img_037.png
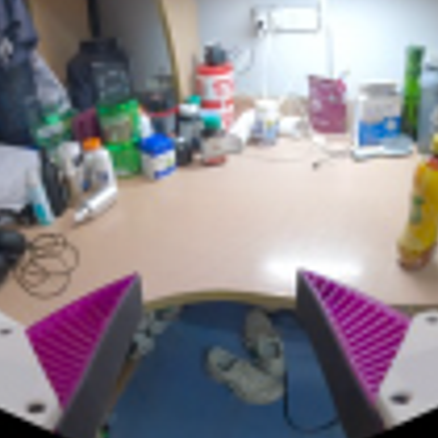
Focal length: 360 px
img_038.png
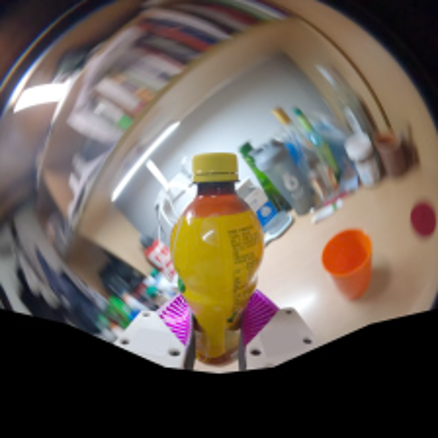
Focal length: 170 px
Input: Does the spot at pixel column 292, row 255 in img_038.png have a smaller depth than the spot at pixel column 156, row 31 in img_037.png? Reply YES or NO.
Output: YES
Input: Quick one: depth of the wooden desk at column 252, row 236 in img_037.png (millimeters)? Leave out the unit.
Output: 625
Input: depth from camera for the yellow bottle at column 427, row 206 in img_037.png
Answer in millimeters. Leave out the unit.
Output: 434
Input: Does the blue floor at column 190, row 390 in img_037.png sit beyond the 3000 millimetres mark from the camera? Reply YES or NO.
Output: NO
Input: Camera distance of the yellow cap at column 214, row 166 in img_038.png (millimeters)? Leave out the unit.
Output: 79
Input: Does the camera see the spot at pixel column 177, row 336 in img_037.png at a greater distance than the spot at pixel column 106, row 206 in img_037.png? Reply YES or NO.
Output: YES
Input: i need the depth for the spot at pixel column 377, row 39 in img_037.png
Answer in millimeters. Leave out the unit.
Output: 913
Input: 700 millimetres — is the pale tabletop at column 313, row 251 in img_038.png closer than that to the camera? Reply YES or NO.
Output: YES
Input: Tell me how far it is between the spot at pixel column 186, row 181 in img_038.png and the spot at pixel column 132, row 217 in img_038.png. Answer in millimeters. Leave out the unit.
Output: 385
